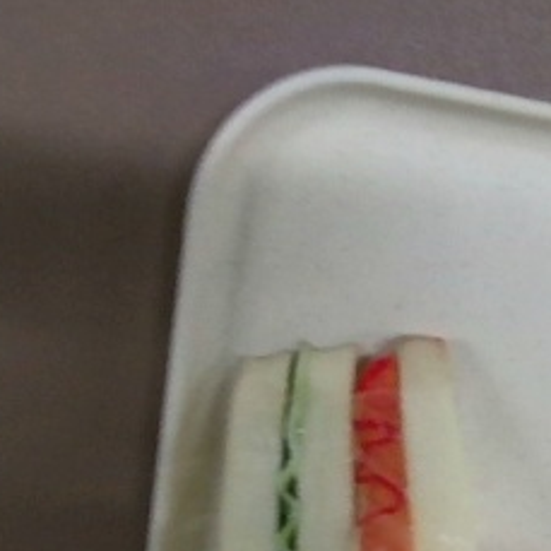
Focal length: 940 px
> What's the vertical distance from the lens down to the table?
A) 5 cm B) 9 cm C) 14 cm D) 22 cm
D
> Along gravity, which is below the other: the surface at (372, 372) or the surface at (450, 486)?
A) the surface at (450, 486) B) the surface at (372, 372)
B
